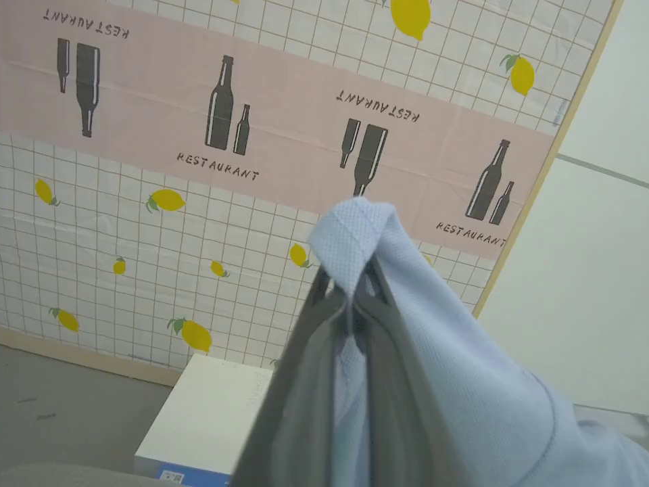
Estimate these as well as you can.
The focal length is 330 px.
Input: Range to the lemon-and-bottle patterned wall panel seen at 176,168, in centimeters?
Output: 72.3 centimeters
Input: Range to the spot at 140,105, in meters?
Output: 0.673 meters
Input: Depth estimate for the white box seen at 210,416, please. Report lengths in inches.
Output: 30.4 inches
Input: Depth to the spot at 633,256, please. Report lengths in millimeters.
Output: 965 millimeters
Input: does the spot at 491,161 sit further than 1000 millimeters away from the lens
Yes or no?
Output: no
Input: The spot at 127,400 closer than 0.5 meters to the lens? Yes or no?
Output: no
